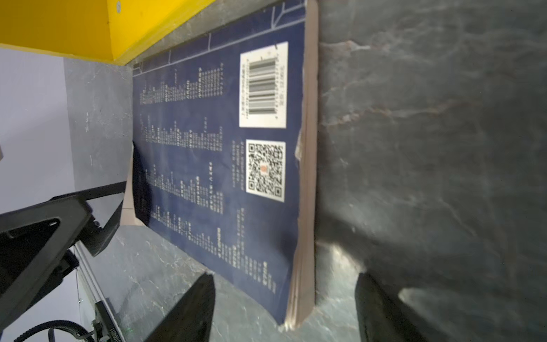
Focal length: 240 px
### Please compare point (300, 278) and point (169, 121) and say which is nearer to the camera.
point (300, 278)

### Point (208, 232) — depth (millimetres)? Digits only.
151

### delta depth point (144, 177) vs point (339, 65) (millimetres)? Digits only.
119

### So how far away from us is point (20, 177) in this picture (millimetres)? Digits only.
489

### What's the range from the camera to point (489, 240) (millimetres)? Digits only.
68

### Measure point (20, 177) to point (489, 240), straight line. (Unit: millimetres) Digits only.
700

